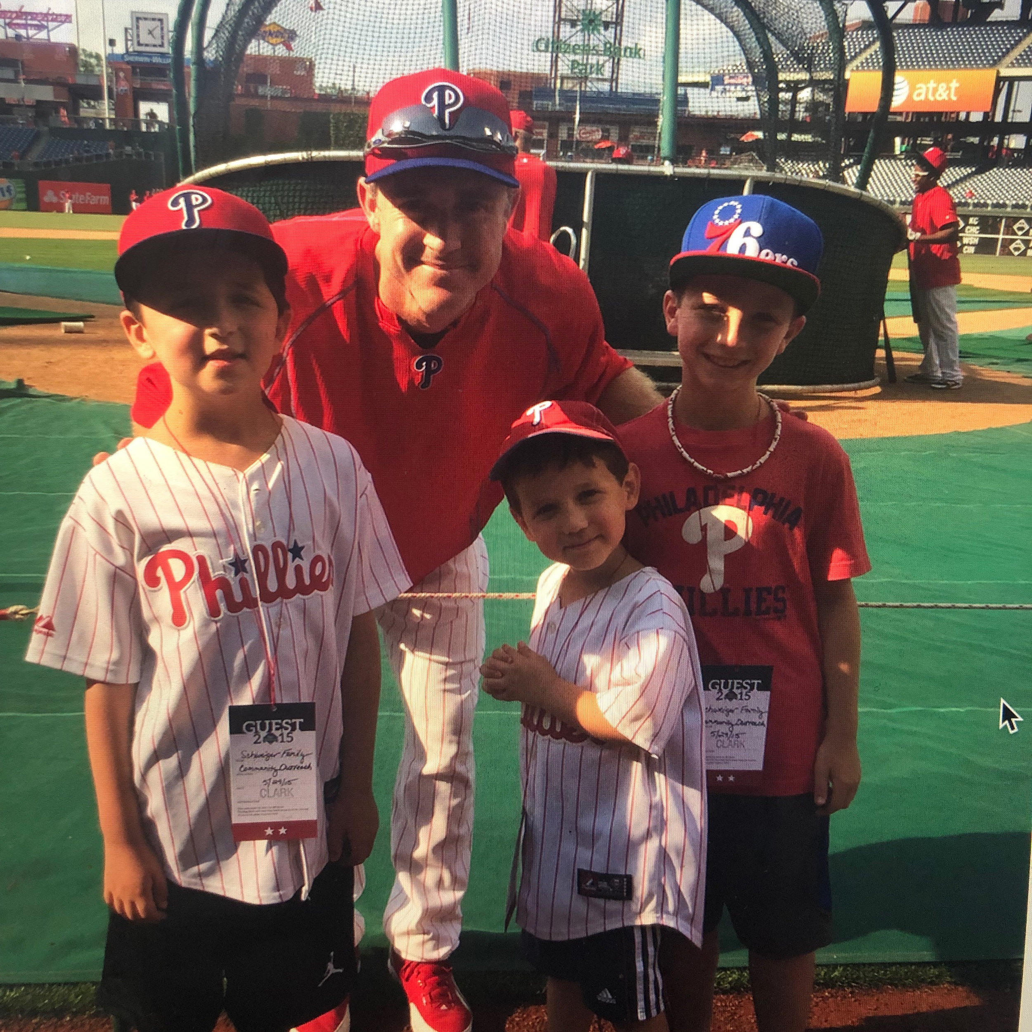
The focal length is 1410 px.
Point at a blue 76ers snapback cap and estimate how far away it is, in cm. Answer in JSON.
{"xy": [752, 246], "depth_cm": 164.8}
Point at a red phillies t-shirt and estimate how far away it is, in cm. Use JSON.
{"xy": [425, 386], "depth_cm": 183.9}
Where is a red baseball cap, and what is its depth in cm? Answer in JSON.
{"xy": [195, 227], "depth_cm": 145.3}
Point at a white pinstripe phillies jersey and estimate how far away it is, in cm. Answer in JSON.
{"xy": [200, 623], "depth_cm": 149.0}
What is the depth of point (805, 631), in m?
1.708
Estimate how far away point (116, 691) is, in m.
1.497
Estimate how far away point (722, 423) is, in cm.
171.1
